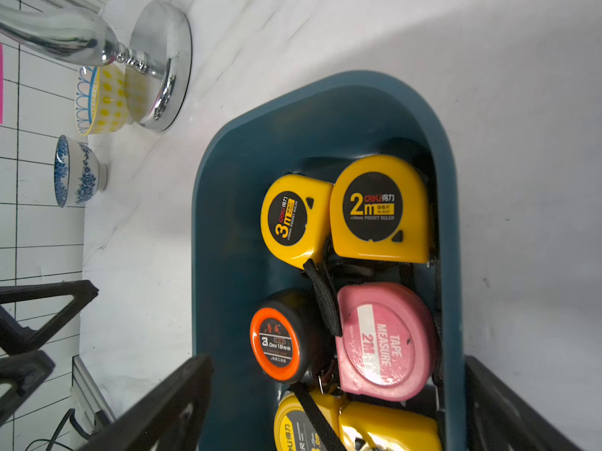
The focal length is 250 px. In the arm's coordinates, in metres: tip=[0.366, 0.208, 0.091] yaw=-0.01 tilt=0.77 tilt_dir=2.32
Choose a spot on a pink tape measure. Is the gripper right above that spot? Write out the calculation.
Pink tape measure: pixel (387, 342)
Spot straight below the gripper: (379, 335)
Offset right in the image ≈ 0.004 m
Offset up in the image ≈ -0.003 m
Image right, in the arm's axes = (cos(yaw), sin(yaw)) = (cos(-0.01), sin(-0.01)) = (1.000, -0.010)
Image up, in the arm's axes = (-sin(yaw), cos(yaw)) = (0.010, 1.000)
Move = offset right * image right + offset up * image up = 0.004 * (1.000, -0.010) + (-0.003) * (0.010, 1.000) = (0.004, -0.003) m
Target = tip + move = (0.366, 0.208) + (0.004, -0.003) = (0.370, 0.205) m
Distance to move = sqrt(0.004^2 + (-0.003)^2) = 0.005 m
Lined up (within 0.02 m)? 0.005 < 0.02, so yes
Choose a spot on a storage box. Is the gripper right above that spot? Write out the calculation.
Storage box: pixel (224, 234)
Spot straight below the gripper: (379, 335)
Offset right in the image ≈ -0.112 m
Offset up in the image ≈ 0.050 m
Image right, in the arm's axes = (cos(yaw), sin(yaw)) = (cos(-0.01), sin(-0.01)) = (1.000, -0.010)
Image up, in the arm's axes = (-sin(yaw), cos(yaw)) = (0.010, 1.000)
Move = offset right * image right + offset up * image up = -0.112 * (1.000, -0.010) + 0.050 * (0.010, 1.000) = (-0.112, 0.051) m
Target = tip + move = (0.366, 0.208) + (-0.112, 0.051) = (0.254, 0.259) m
Distance to move = sqrt((-0.112)^2 + 0.051^2) = 0.123 m
Lined up (within 0.02 m)? 0.123 >= 0.02, so no
